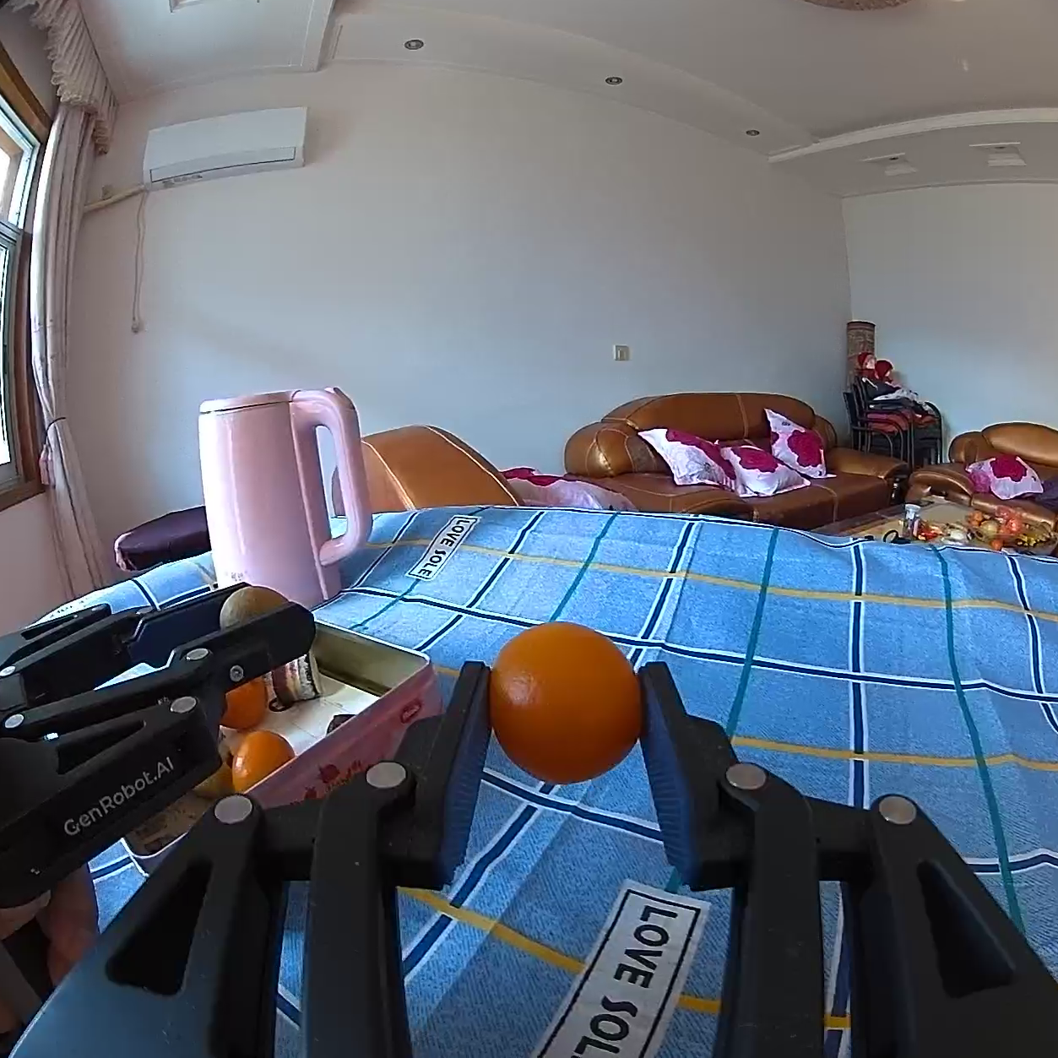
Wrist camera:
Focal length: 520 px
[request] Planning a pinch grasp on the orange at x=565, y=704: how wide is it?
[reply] around 3.4cm
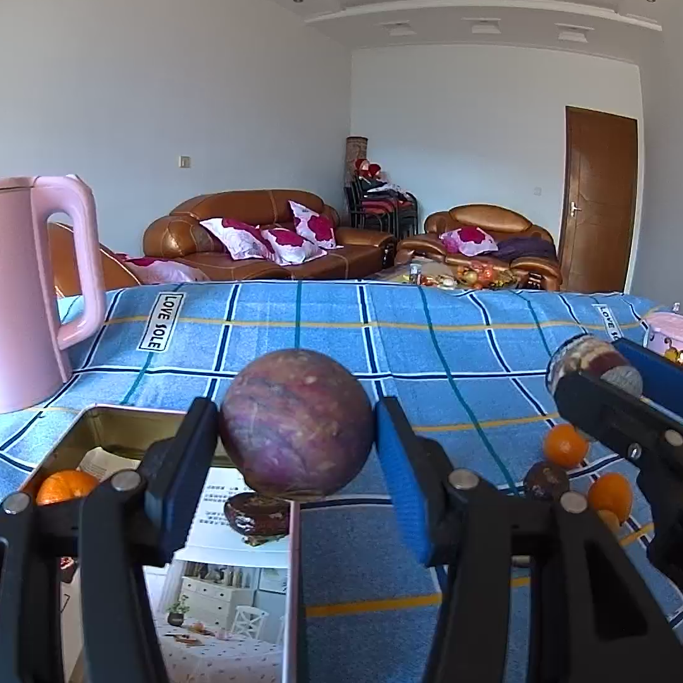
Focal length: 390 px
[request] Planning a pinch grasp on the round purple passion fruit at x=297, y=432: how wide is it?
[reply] around 4.4cm
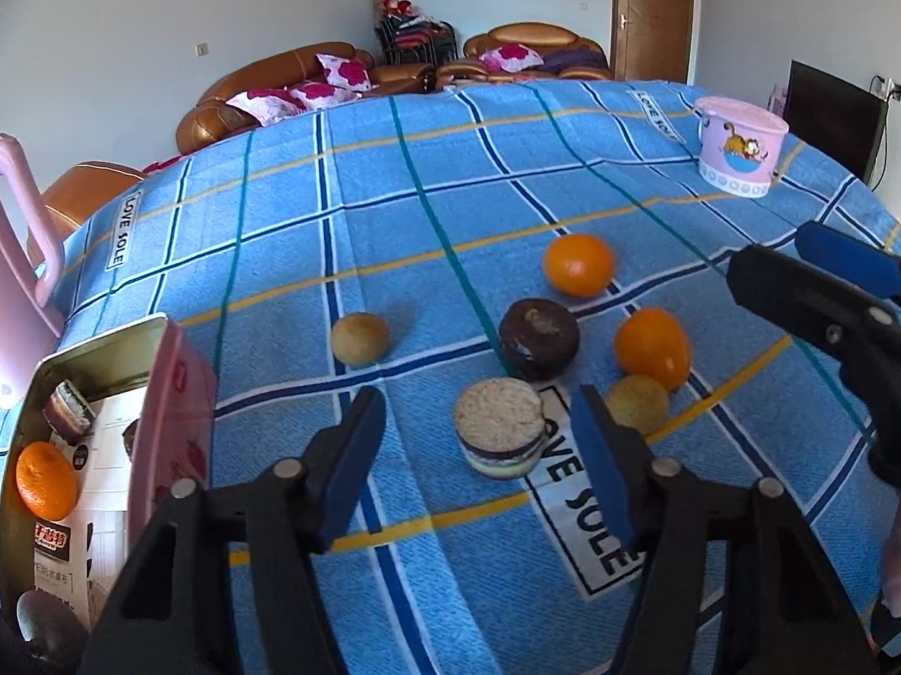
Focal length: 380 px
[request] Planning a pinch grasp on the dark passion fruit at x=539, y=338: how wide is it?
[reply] around 3.6cm
